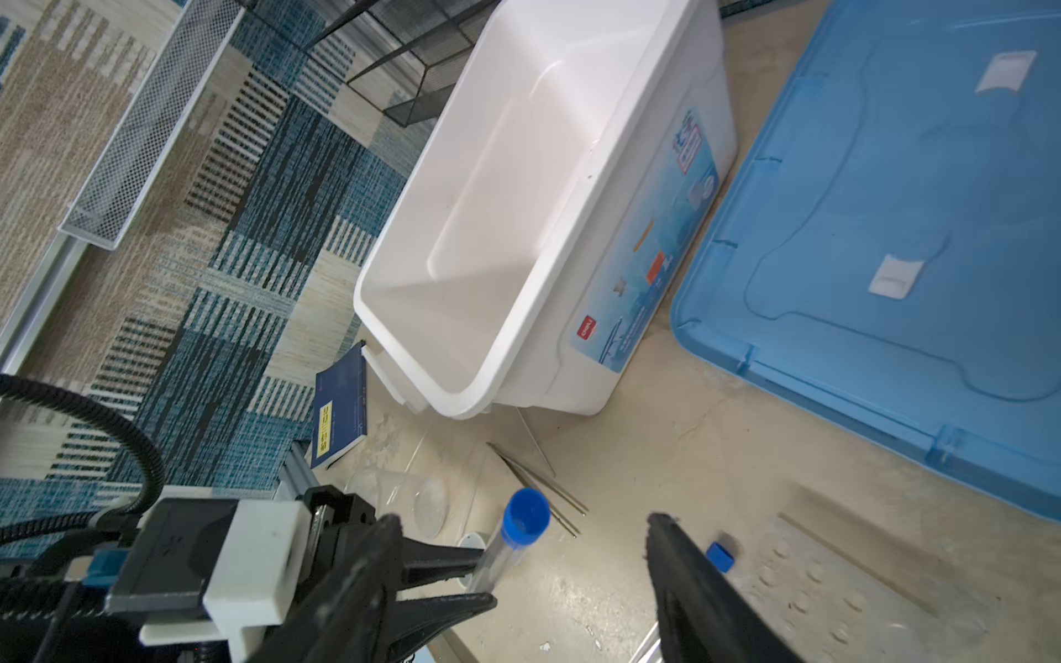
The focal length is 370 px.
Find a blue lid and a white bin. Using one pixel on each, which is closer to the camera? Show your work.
Blue lid: at (525, 521), depth ≈ 13.3 cm
White bin: at (539, 341), depth ≈ 23.8 cm
Compare the depths: 13.3 < 23.8
Answer: blue lid
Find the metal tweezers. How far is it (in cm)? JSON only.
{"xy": [517, 468], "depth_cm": 39.3}
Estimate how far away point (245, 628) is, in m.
0.124
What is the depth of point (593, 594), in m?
0.304
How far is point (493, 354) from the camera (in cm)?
21.2
